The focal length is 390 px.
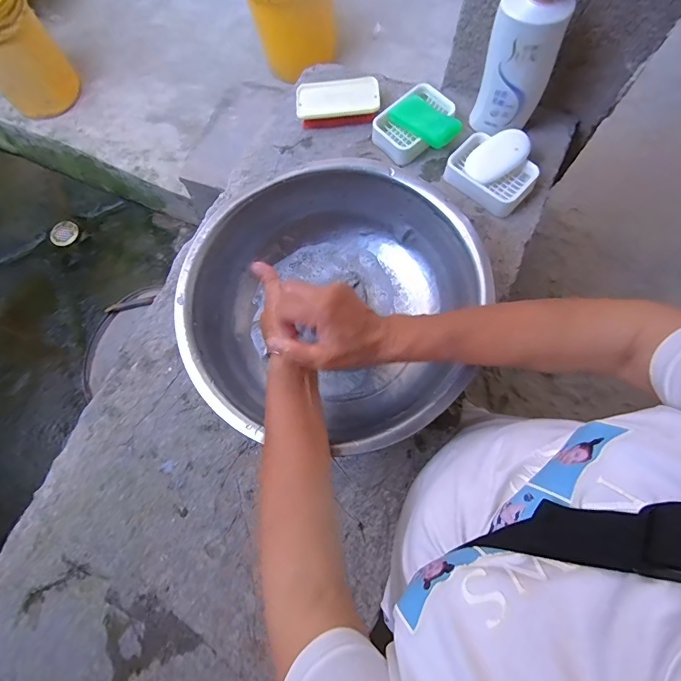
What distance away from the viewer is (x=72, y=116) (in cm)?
159.6

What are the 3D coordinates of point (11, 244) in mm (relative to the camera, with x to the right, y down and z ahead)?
(-1516, -442, 1815)

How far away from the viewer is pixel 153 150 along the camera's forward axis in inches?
59.91

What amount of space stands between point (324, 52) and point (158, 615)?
1708 mm

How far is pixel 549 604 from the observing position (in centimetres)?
17.4

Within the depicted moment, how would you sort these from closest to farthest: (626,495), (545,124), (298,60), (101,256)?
(626,495) → (545,124) → (298,60) → (101,256)

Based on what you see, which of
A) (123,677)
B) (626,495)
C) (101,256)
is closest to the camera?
(626,495)

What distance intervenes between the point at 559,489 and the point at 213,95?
1780mm

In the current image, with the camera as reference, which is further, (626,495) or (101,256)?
(101,256)

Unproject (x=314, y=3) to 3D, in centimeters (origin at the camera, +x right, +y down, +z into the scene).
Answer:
(-8.7, -112.8, 131.8)

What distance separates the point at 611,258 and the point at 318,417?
1.347 meters

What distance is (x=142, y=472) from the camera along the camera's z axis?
0.533 meters

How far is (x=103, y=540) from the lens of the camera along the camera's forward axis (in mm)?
519

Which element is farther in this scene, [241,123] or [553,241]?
[553,241]

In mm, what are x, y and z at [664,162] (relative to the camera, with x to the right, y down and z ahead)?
(1077, -592, 1306)

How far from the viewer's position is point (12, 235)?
1.820 metres

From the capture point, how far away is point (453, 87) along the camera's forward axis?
655mm

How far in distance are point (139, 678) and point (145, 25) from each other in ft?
7.428

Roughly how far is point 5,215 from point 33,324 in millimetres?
597

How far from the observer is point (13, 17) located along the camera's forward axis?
133.8 cm

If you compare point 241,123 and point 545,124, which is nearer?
point 545,124

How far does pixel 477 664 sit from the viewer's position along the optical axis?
0.173 meters

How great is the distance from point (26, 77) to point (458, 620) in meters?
2.079
